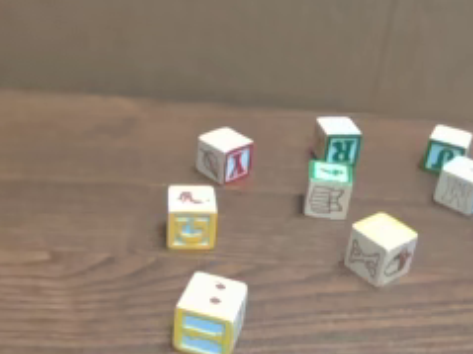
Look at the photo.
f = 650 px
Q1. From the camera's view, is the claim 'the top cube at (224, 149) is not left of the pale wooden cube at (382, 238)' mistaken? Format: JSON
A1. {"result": "yes"}

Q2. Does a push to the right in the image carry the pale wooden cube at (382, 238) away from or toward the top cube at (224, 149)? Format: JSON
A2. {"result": "away from"}

